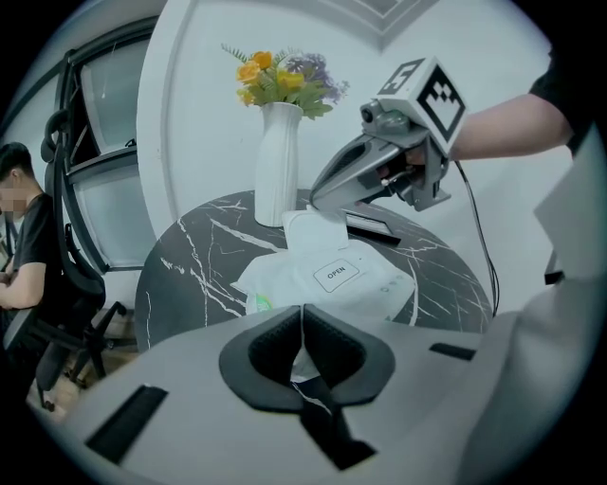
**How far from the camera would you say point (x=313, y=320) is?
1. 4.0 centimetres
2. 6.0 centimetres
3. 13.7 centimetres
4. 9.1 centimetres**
4

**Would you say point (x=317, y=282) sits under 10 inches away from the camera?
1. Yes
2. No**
1

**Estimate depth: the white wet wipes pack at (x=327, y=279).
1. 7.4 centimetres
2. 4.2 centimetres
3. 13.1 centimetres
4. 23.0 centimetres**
3

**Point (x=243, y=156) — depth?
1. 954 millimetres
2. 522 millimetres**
2

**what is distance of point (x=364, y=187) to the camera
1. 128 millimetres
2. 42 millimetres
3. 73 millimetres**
1

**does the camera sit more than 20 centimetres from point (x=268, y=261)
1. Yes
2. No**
2

